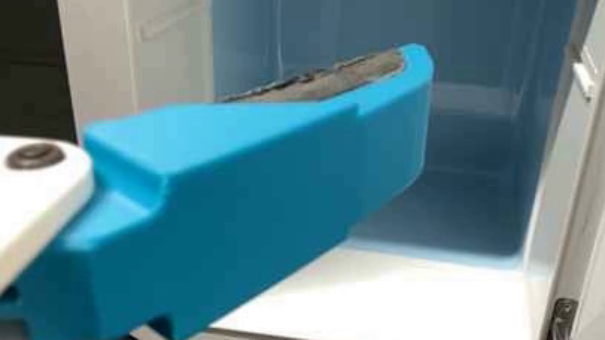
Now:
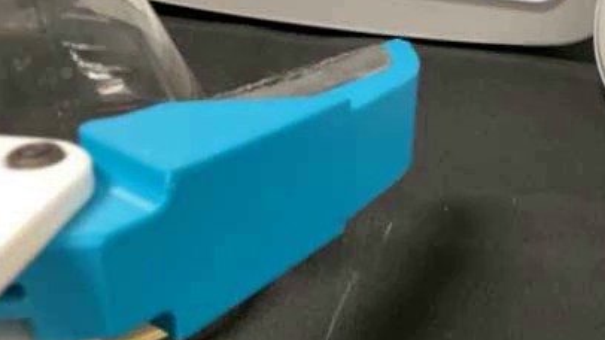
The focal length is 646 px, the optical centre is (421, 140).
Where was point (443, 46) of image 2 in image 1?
out of view
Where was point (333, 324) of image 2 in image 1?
out of view
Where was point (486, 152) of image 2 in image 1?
out of view
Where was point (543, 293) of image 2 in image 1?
out of view
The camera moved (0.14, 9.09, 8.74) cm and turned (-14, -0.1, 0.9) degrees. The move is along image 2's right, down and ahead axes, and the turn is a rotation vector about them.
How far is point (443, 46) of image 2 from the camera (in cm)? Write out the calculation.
Match in image 1: out of view, so can't triangulate
Estimated depth: about 28.6 cm
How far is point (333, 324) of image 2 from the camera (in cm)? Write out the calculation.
Match in image 1: out of view, so can't triangulate
Estimated depth: about 18.1 cm
